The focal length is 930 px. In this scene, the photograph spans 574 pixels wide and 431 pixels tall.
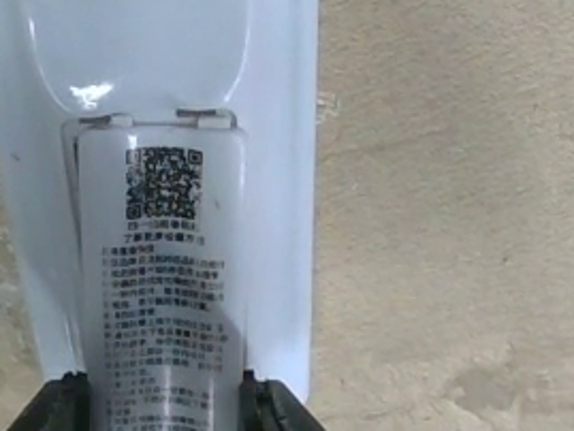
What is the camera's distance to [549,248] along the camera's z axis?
17.9cm

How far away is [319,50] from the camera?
0.483 feet

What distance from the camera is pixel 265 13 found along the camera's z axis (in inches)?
4.77

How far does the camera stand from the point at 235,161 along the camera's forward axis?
13.1 cm

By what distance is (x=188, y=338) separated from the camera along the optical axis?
0.461ft

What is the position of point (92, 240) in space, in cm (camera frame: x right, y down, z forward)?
(-2.8, 0.4, 13.2)

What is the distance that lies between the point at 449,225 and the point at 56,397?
8.3 cm

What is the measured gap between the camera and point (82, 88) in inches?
4.79

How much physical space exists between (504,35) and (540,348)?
2.91 inches

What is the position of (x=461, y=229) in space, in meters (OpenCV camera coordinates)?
(0.031, 0.002, 0.173)

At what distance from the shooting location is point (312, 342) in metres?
0.187

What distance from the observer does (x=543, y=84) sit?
0.156m

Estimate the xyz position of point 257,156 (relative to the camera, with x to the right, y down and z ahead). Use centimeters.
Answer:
(-0.5, -0.9, 13.8)

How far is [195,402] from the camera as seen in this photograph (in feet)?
0.475
